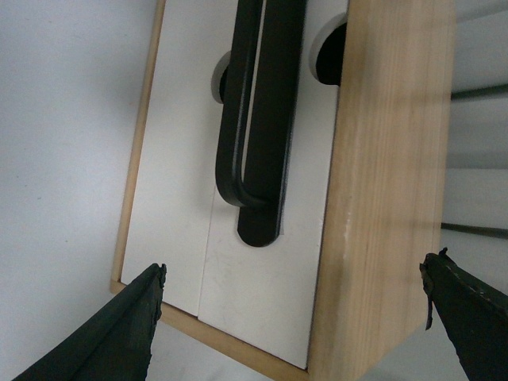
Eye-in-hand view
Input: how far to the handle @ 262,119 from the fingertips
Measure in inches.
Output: roughly 3.6 in
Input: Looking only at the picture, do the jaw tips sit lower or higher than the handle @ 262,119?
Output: lower
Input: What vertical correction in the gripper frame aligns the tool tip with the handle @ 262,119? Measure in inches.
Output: up: 0.8 in
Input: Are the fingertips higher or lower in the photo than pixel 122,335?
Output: higher
